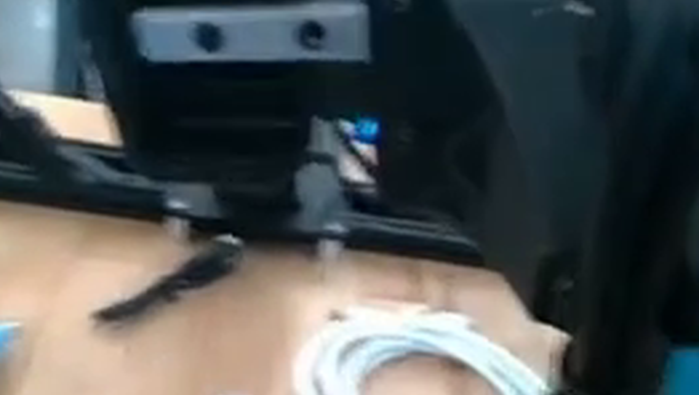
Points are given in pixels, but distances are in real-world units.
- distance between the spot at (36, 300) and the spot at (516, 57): 44.9 centimeters
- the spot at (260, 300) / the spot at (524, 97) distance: 45.3 centimeters
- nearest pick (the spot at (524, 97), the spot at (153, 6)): the spot at (524, 97)
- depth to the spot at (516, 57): 12.0 centimeters
